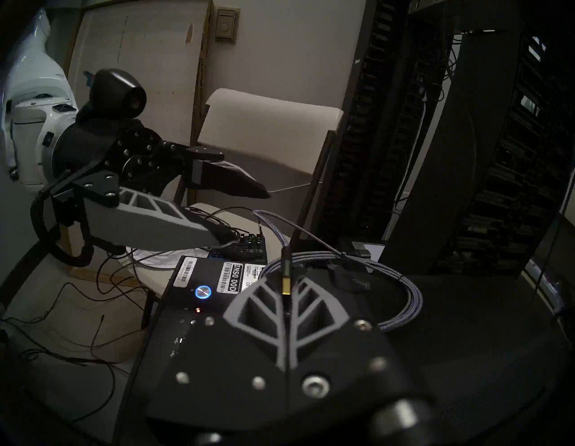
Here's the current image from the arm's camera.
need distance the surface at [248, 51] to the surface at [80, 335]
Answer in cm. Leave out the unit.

130.7

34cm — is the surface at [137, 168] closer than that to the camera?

Yes

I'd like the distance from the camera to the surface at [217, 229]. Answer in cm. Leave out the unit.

12.5

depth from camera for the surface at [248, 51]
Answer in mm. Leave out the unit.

805

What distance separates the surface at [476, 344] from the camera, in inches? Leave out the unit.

8.8

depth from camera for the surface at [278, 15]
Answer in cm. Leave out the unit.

74.1

